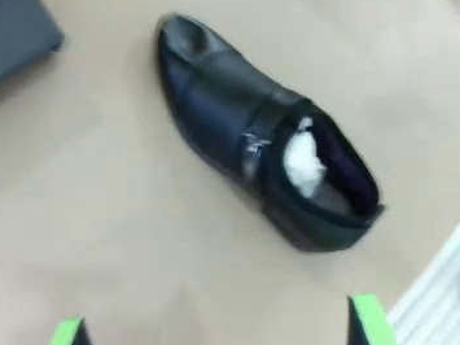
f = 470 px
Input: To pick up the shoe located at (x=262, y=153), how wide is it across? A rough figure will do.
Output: Around 10cm across.
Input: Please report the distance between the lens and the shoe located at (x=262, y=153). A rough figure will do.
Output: Depth: 38cm.
